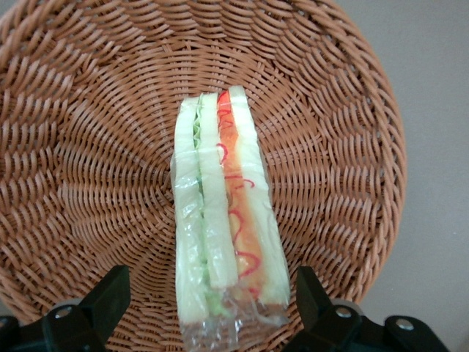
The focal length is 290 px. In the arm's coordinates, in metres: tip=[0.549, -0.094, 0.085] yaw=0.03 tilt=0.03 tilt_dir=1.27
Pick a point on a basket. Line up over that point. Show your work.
Basket: pixel (98, 73)
Spot straight below the gripper: (215, 270)
Gap right in the image ≈ -0.088 m
Gap up in the image ≈ 0.125 m
Image right, in the arm's axes = (cos(yaw), sin(yaw)) = (cos(0.03), sin(0.03)) = (1.000, 0.030)
Image up, in the arm's axes = (-sin(yaw), cos(yaw)) = (-0.030, 1.000)
Move = gap right × image right + gap up × image up = -0.088 × (1.000, 0.030) + 0.125 × (-0.030, 1.000) = (-0.092, 0.122) m
Goal = tip + move = (0.549, -0.094) + (-0.092, 0.122) = (0.457, 0.028) m
Distance to move = √((-0.092)² + 0.122²) = 0.153 m
Lined up to begin with (within 0.02 m)? 0.153 ≥ 0.02, so no
